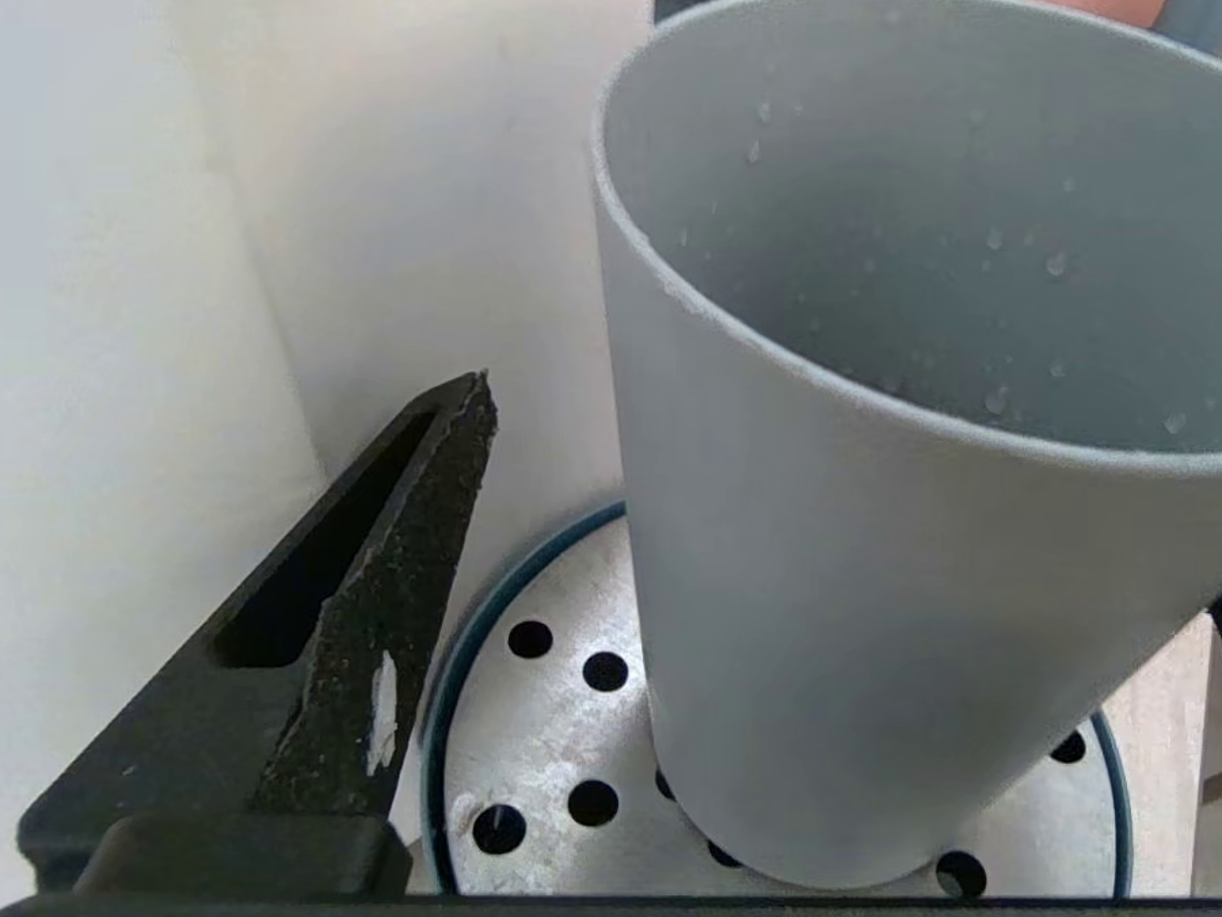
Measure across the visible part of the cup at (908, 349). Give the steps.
True size ≈ 6.9 cm
Opposite edges: (637, 52), (1169, 635)
Apparent size = √((1169 − 637)² + (635 − 52)²) = 789 px
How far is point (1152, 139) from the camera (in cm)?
9.8
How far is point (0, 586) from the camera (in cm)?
8.5
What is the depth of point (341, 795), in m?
0.08
